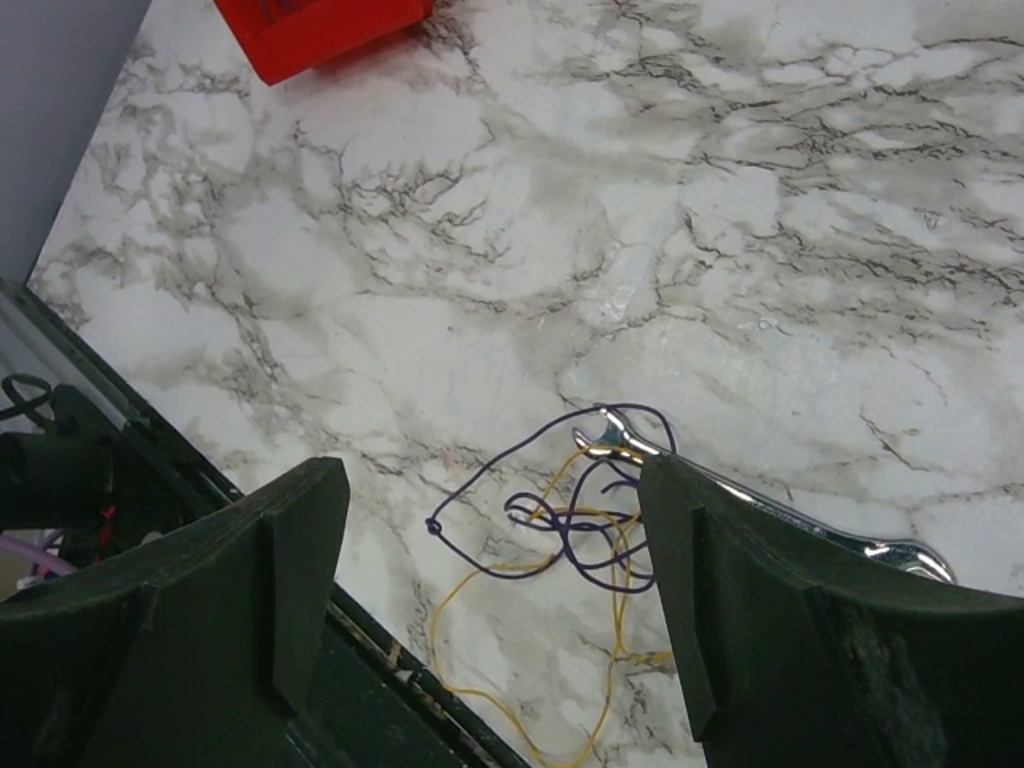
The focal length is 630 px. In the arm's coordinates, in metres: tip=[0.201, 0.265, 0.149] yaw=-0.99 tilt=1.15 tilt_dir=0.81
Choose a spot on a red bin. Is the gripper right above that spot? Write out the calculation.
Red bin: at (285, 36)
Going straight down, the gripper lands at: (651, 496)
Gap right in the image ≈ -0.186 m
Gap up in the image ≈ 0.271 m
Image right, in the arm's axes = (cos(yaw), sin(yaw)) = (cos(-0.99), sin(-0.99)) = (0.549, -0.836)
Image up, in the arm's axes = (-sin(yaw), cos(yaw)) = (0.836, 0.549)
Move = gap right * image right + gap up * image up = -0.186 * (0.549, -0.836) + 0.271 * (0.836, 0.549) = (0.124, 0.304) m
Target = tip + move = (0.201, 0.265) + (0.124, 0.304) = (0.325, 0.569) m
Distance to move = sqrt(0.124^2 + 0.304^2) = 0.328 m
Lined up (within 0.02 m)? 0.328 >= 0.02, so no
